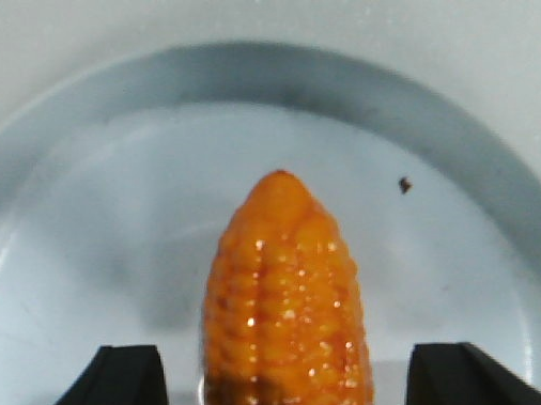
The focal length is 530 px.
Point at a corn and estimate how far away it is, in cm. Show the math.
Location: (290, 395)
Edge pixels: (204, 345), (364, 340)
Size in pixels = sqrt((364 - 204)^2 + (345 - 340)^2) = 160 px
Physical size: about 3.7 cm
Depth = focal length * physical size / size in pixels = 530 * 3.7 / 160 = 12.3 cm
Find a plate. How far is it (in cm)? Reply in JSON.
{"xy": [78, 230], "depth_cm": 14.1}
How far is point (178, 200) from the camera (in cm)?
13.9
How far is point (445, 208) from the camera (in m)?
0.14
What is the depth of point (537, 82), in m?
0.13
